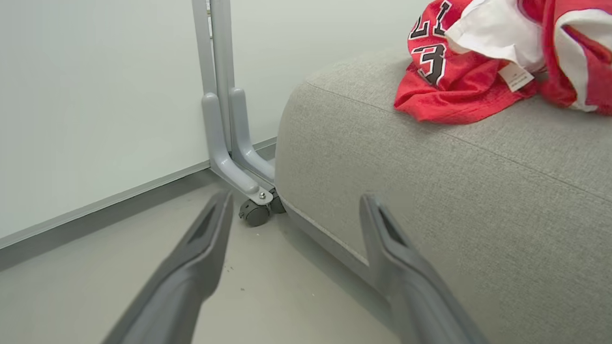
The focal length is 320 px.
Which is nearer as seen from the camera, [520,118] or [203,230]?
[203,230]

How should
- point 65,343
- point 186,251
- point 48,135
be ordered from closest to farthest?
point 186,251 → point 65,343 → point 48,135

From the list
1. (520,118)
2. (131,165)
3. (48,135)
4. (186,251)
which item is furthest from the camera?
(131,165)

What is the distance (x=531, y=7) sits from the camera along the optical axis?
14.26 inches

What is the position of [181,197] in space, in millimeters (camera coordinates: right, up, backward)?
(-296, -61, -738)

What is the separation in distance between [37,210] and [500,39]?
29.17 inches

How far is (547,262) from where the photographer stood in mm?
296

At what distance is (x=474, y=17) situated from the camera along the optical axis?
1.213ft

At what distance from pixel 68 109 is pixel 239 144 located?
354mm

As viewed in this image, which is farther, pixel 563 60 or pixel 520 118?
pixel 520 118

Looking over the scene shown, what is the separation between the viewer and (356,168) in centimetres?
42.6

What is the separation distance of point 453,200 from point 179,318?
13.21 inches

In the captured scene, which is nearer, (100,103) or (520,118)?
(520,118)

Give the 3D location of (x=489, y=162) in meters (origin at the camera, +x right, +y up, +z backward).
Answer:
(0.184, 0.009, -0.330)

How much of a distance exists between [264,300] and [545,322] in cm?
38.4

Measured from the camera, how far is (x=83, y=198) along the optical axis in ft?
1.878

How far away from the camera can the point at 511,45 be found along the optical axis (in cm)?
36.0

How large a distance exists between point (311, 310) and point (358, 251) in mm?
138

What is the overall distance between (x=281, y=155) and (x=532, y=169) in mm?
348

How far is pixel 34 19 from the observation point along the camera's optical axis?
0.426m

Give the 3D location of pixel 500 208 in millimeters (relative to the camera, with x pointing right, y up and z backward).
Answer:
(190, -36, -318)

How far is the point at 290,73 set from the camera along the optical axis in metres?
0.825

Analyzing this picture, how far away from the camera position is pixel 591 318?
280mm
